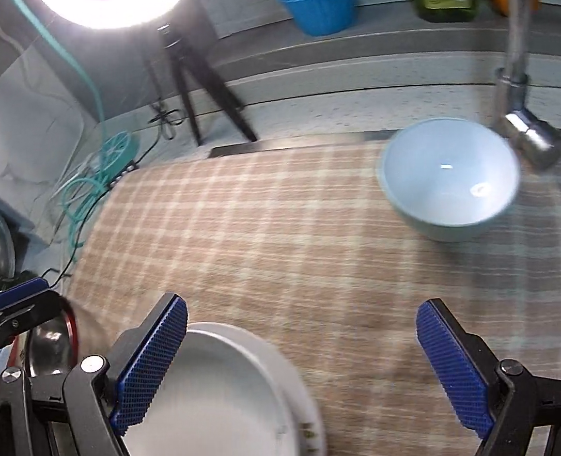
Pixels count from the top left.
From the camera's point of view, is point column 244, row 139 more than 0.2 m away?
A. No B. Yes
B
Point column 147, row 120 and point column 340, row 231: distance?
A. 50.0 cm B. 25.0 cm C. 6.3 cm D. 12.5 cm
A
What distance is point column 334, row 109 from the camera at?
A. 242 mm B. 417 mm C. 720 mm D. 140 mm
B
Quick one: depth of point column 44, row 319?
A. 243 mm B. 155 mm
B
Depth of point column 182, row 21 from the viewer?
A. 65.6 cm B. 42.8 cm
B
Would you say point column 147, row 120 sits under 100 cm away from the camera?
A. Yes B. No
A
